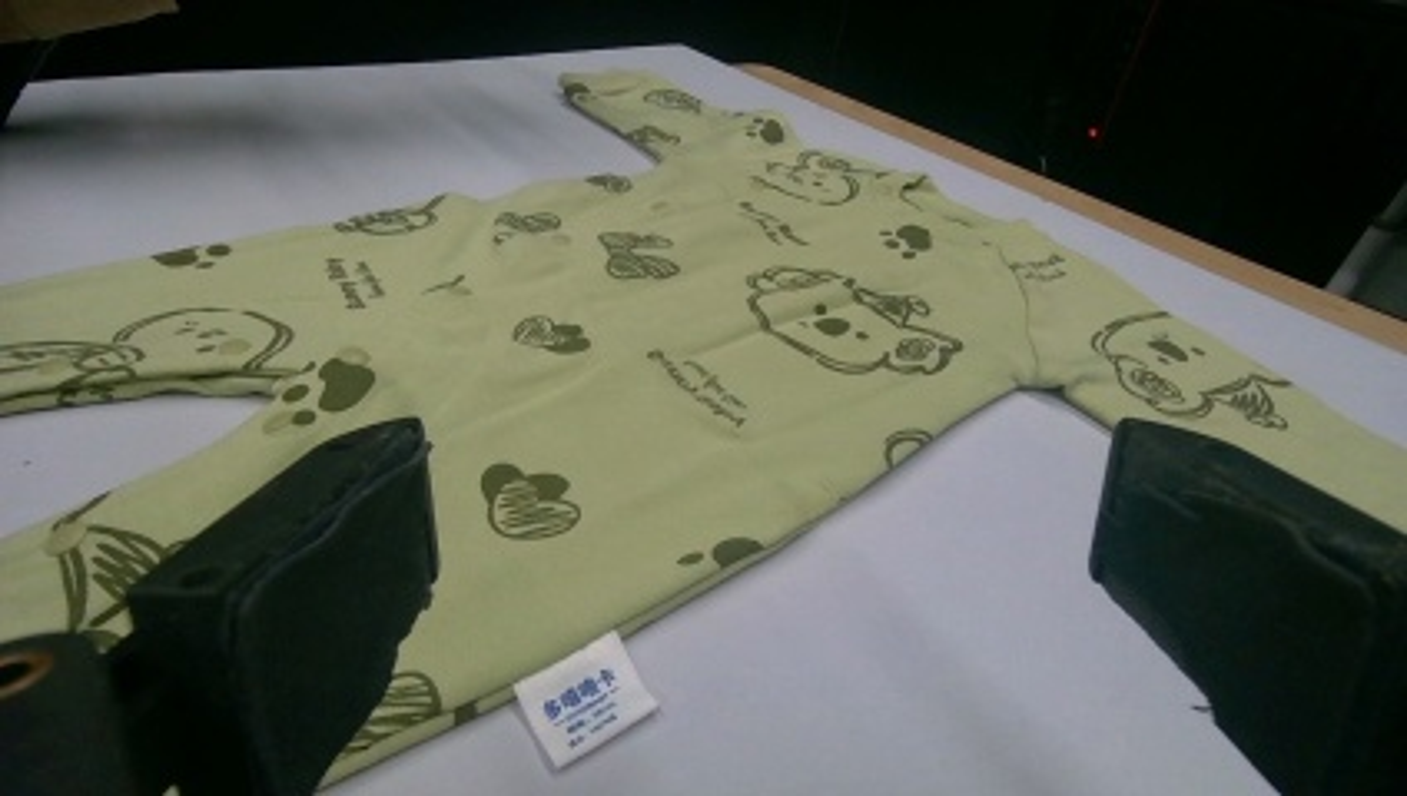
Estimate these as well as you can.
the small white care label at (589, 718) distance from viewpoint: 155mm
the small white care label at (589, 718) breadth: 25mm
